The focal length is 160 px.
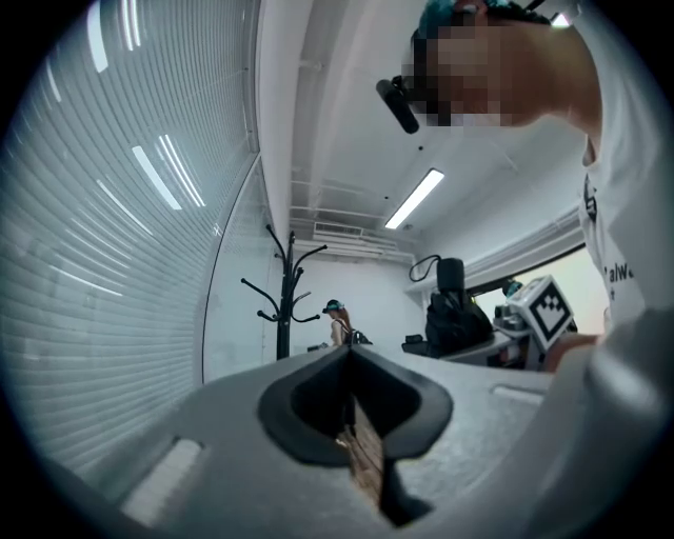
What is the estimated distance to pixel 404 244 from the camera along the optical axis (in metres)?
3.714

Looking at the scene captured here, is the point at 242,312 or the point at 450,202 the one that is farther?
the point at 450,202

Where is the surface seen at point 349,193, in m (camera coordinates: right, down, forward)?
(0.141, -1.321, 2.666)

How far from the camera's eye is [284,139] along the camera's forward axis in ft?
4.638

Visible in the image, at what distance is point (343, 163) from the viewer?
2166mm

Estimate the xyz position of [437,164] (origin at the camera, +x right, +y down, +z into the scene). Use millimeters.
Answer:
(1457, -1558, 1943)

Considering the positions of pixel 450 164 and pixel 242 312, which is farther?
pixel 450 164

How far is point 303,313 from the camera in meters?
2.896

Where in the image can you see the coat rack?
(282,306)

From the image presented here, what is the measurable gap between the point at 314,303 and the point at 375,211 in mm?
2203

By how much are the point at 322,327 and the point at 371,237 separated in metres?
2.098

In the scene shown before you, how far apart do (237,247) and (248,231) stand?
20.1 cm

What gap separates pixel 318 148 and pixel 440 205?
2.396 meters

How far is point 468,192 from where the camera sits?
7.526ft

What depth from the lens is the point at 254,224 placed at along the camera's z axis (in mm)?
1158

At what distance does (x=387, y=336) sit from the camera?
3.193 m

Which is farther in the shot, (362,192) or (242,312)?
(362,192)

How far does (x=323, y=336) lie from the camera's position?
113.26 inches
